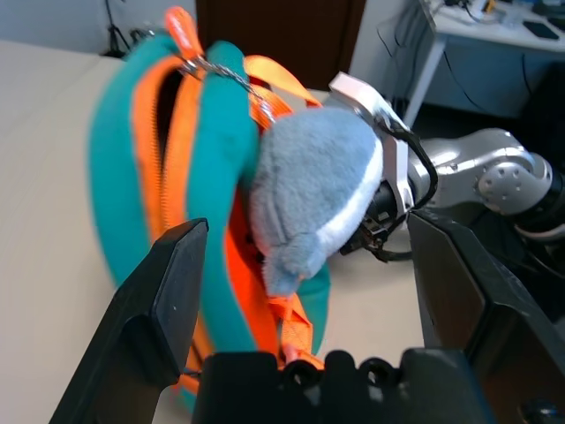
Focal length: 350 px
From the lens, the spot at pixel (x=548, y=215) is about 12.5 inches away.
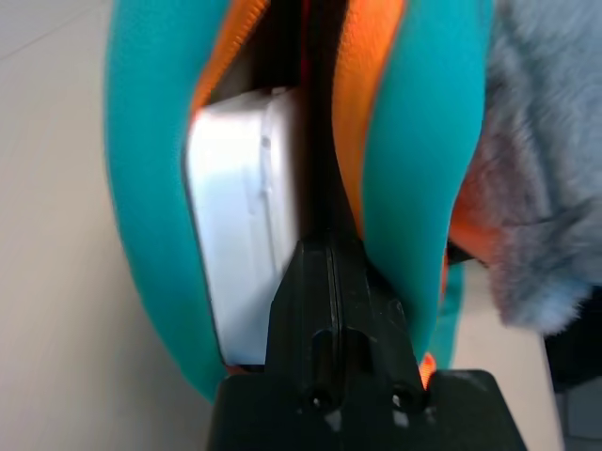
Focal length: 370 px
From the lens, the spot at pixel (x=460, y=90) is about 2.7 inches away.
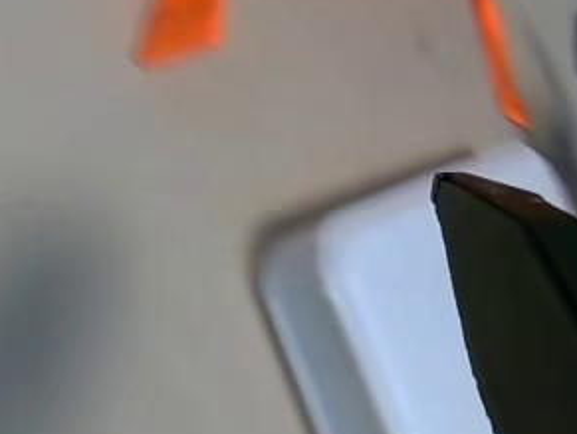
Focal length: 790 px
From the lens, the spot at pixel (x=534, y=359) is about 3.8 inches away.
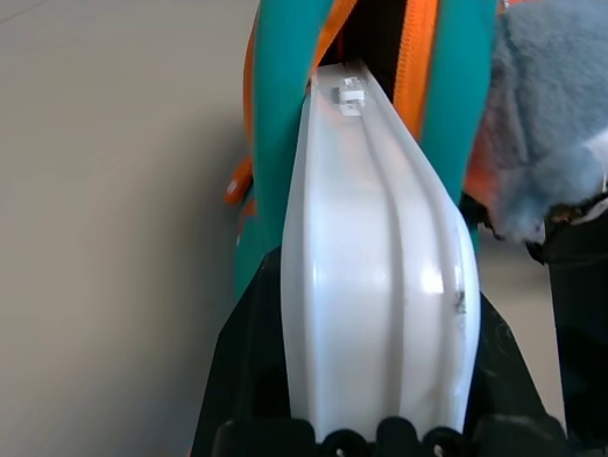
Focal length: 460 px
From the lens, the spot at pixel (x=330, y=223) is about 3.2 inches away.
